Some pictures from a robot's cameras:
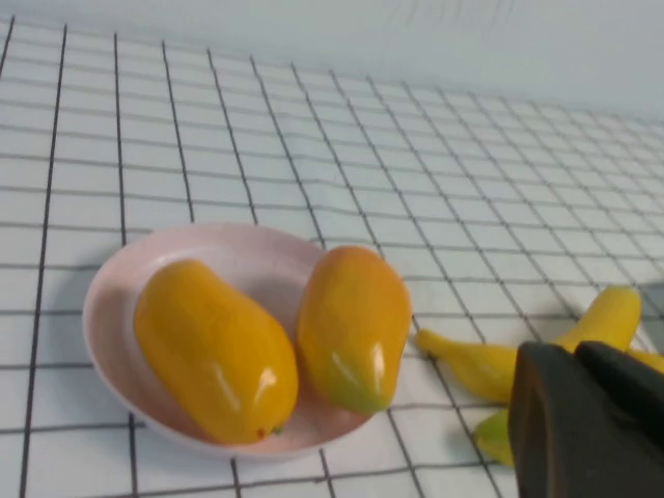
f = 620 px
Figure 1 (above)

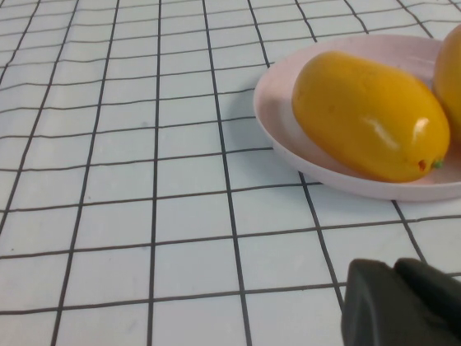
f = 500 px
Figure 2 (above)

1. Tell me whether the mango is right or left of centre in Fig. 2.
right
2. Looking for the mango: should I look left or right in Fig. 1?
left
